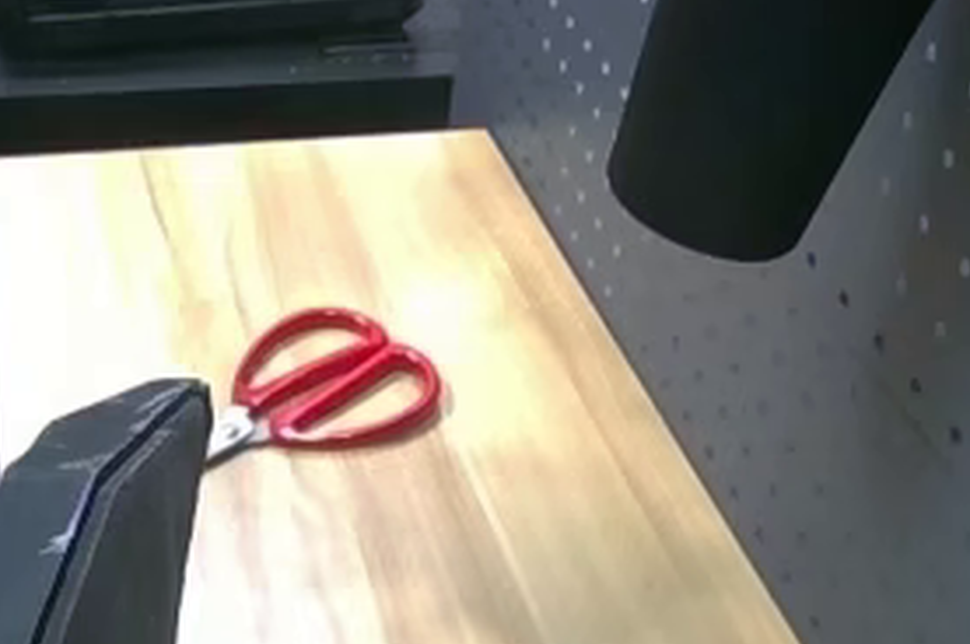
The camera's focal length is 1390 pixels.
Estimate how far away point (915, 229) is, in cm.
45.7
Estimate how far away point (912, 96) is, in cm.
45.1
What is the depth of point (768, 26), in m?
0.350
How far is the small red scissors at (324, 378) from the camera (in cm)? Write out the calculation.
Physical size ≈ 9.4 cm
Opposite edges: (231, 390), (433, 366)
Apparent size = √((433 − 231)² + (390 − 366)²) = 203 px
Depth = focal length × physical size / apparent size = 1390 × 9.4 / 203 = 64.4 cm
